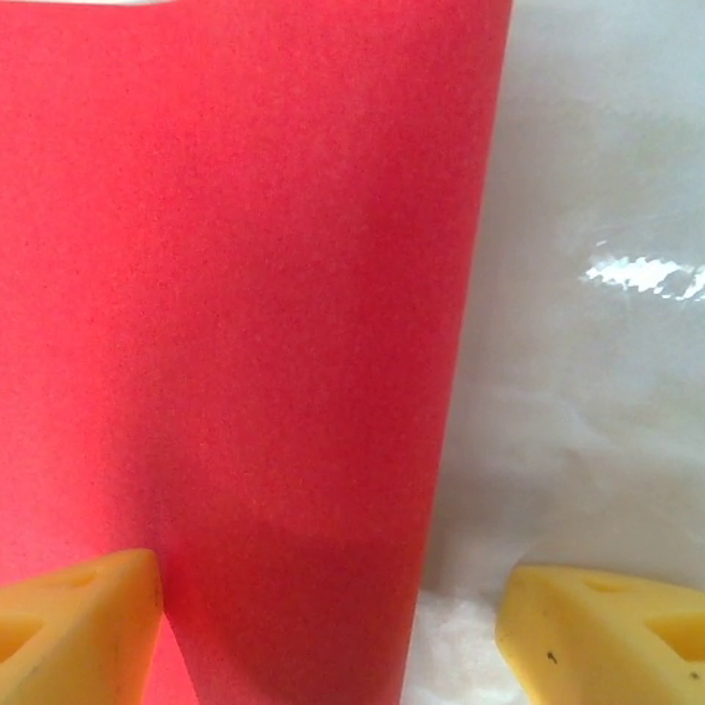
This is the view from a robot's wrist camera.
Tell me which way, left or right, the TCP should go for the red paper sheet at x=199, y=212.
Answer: The red paper sheet at x=199, y=212? left.
